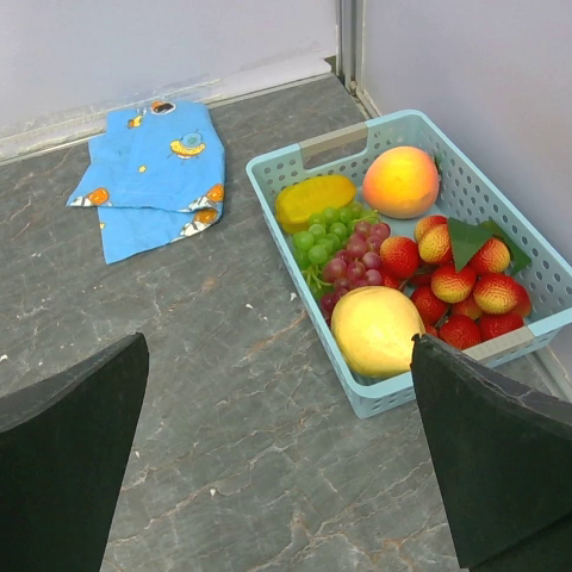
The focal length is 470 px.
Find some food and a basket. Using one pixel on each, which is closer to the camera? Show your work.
Food: pixel (400, 184), depth ≈ 48.4 cm
Basket: pixel (563, 298), depth ≈ 38.3 cm
Depths: 38.3 < 48.4
Closer: basket
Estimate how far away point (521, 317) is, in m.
0.412
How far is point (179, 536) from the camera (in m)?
0.371
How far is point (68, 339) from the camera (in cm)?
49.5
